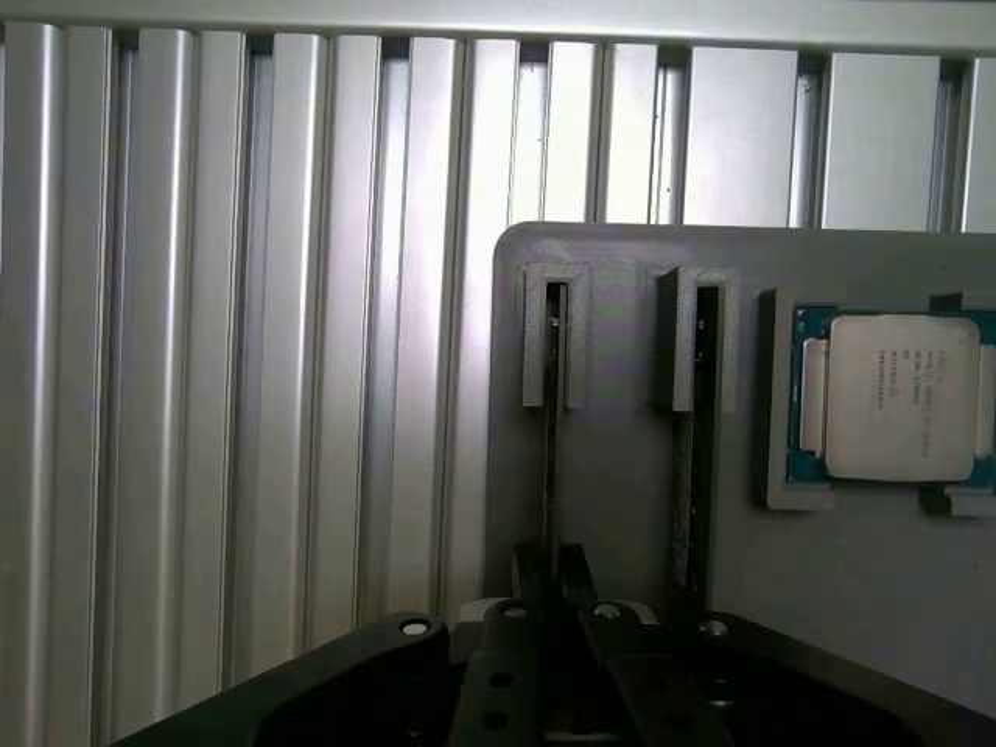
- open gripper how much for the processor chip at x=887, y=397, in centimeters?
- approx. 3.8 centimeters
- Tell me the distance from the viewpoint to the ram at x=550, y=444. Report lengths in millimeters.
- approx. 158 millimeters
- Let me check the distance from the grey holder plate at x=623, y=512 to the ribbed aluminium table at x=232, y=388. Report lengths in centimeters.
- approx. 11.9 centimeters
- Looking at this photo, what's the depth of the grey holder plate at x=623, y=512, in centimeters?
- approx. 16.9 centimeters
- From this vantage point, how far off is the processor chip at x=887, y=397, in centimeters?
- approx. 15.2 centimeters
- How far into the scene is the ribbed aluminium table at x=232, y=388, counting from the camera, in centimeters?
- approx. 18.1 centimeters
